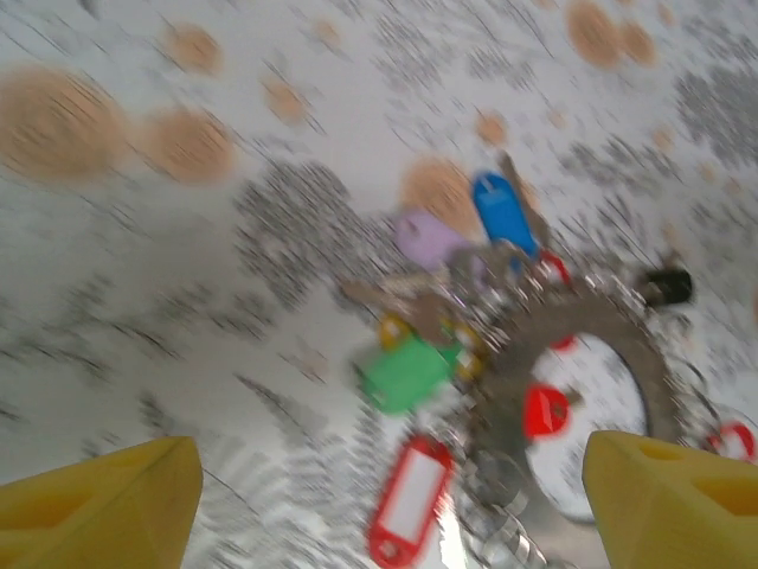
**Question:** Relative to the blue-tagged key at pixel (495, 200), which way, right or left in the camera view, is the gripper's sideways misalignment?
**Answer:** left

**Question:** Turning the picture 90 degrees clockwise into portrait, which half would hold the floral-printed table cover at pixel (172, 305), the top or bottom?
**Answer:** top

